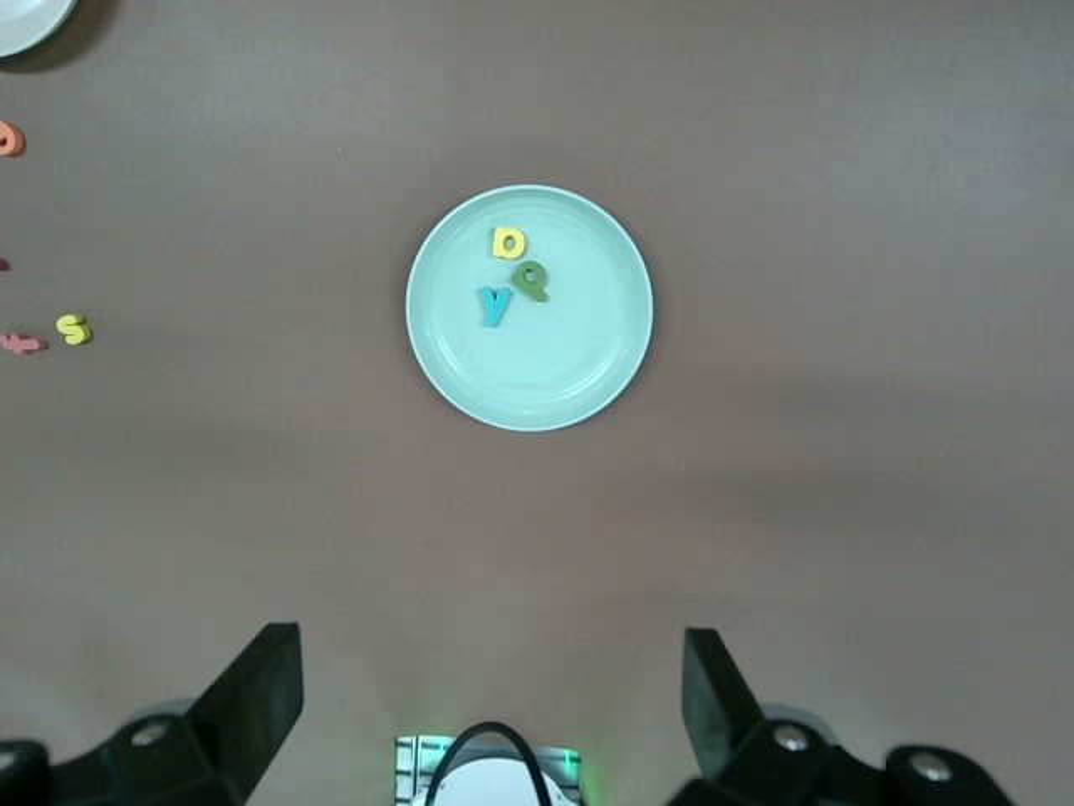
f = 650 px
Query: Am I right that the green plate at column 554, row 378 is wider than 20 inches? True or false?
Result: false
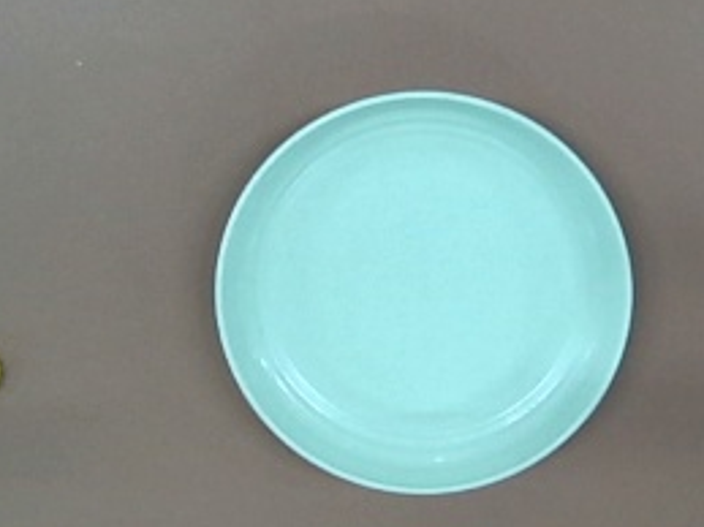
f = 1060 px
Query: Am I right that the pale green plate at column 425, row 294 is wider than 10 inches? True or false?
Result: false
